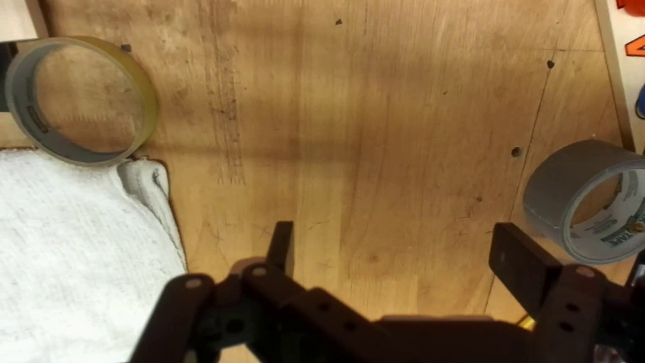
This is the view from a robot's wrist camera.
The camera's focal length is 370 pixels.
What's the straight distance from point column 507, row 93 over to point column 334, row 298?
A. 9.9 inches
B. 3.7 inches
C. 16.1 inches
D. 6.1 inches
A
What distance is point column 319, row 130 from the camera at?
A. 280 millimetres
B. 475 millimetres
A
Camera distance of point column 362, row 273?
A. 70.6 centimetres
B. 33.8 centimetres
B
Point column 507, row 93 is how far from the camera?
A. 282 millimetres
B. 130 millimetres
A
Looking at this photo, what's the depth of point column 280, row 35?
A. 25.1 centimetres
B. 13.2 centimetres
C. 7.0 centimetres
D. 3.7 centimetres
A
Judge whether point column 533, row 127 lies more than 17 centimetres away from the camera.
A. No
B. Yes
B
